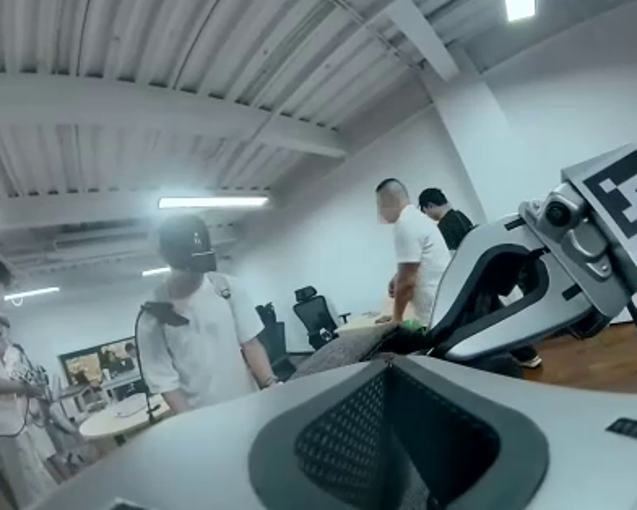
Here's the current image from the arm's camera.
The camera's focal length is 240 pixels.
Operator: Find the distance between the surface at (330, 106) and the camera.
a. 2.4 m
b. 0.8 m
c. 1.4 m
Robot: a
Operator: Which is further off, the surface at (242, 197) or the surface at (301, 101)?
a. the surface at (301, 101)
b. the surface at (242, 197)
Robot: b
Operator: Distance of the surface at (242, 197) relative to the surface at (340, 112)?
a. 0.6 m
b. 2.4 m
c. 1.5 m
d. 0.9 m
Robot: c
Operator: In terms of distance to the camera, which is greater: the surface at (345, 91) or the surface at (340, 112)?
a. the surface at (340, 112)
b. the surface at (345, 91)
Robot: a
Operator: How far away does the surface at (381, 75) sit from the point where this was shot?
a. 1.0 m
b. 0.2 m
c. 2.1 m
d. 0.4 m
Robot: c
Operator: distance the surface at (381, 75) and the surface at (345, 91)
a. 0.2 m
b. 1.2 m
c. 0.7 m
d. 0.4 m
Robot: d
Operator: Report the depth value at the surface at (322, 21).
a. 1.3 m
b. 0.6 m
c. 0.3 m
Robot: a
